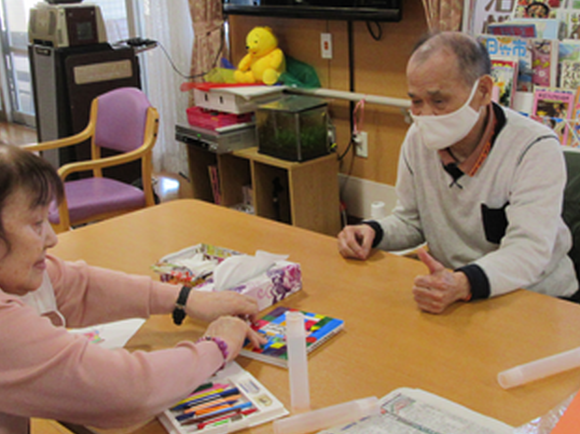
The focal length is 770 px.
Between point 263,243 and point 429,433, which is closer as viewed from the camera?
point 429,433

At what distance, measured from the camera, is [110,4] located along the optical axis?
5.76 m

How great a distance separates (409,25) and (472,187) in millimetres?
1957

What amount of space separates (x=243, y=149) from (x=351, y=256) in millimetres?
2281

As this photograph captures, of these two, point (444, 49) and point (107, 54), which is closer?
point (444, 49)

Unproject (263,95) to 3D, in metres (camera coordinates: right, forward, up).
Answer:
(-0.14, 3.96, 0.63)

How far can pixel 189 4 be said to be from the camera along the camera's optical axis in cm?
452

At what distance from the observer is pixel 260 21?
4.40 meters

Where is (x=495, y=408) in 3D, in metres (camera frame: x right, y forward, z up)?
(0.30, 1.15, -0.28)

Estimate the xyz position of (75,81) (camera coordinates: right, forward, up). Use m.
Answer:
(-1.19, 4.23, 0.75)

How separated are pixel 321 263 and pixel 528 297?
0.46 m

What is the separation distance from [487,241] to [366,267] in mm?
323

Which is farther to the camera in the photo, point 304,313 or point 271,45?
point 271,45

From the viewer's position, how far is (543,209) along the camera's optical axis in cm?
167

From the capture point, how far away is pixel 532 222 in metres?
1.67

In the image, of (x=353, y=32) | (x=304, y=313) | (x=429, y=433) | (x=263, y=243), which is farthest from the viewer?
(x=353, y=32)

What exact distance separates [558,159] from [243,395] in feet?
3.01

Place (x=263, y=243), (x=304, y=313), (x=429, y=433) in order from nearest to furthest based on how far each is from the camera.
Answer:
(x=429, y=433)
(x=304, y=313)
(x=263, y=243)

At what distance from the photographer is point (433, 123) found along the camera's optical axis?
5.72ft

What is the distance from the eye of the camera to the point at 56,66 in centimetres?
418

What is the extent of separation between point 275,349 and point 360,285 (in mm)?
323

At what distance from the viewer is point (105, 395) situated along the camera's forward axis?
1.11 m

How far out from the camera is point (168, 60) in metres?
4.77
